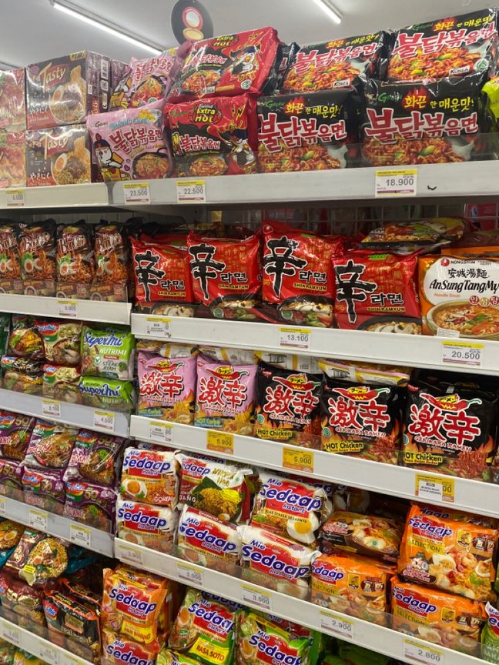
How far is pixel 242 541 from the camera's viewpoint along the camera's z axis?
149cm

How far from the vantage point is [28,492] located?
1.97m

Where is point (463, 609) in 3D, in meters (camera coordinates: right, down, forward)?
(0.49, 0.64, 1.23)

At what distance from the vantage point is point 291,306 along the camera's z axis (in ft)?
4.63

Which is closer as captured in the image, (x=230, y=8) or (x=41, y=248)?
(x=41, y=248)

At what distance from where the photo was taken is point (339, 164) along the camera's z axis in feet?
4.18

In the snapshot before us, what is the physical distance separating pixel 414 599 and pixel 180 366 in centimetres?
88

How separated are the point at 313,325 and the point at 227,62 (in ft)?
2.53

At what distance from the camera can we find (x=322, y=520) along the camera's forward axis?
1.46 metres

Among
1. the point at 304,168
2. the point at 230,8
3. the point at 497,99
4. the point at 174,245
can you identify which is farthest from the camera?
the point at 230,8

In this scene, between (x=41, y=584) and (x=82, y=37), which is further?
(x=82, y=37)

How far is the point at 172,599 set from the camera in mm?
1727

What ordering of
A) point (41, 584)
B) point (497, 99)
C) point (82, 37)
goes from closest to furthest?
point (497, 99)
point (41, 584)
point (82, 37)

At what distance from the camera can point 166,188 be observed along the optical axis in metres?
1.48

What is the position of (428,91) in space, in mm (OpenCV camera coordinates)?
(390, -524, 1129)

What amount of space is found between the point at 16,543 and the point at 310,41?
4475 mm

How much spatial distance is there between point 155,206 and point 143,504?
98cm

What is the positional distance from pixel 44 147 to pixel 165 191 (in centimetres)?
57

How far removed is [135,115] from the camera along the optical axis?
4.86ft

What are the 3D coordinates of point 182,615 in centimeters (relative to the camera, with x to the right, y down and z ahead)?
(-21, 87, 163)

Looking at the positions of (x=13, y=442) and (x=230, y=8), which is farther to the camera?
(x=230, y=8)

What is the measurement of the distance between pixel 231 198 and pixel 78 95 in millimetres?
729

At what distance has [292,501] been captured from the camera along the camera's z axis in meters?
1.46
